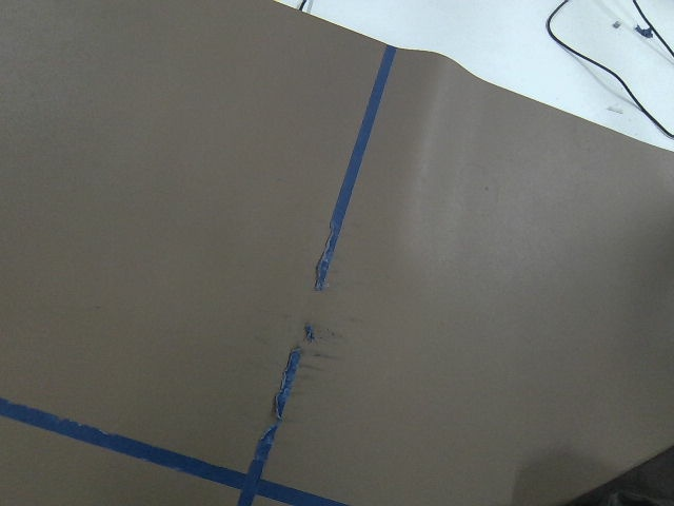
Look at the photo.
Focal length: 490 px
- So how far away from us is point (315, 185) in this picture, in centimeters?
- Approximately 41.3 cm
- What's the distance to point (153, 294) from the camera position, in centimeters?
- Approximately 36.1 cm
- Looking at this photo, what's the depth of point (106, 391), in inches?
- Approximately 13.2 in
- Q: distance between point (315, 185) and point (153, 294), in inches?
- Approximately 6.1 in
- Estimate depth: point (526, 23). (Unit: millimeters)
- Approximately 669 mm
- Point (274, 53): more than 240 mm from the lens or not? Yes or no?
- Yes
